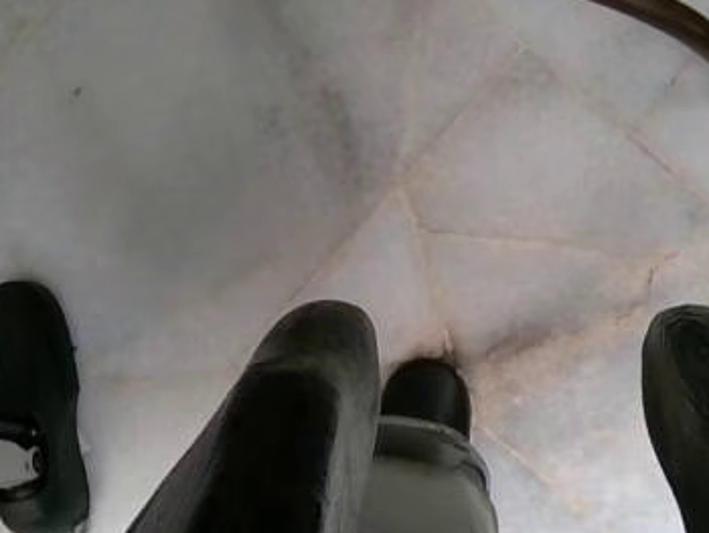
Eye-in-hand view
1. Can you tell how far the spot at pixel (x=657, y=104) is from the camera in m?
0.626
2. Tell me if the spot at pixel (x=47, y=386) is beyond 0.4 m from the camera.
yes
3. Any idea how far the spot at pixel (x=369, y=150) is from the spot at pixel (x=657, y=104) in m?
0.227
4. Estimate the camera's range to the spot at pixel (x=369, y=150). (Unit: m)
0.641
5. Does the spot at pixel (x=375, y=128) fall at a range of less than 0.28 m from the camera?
no
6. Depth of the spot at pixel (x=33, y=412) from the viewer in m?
0.611
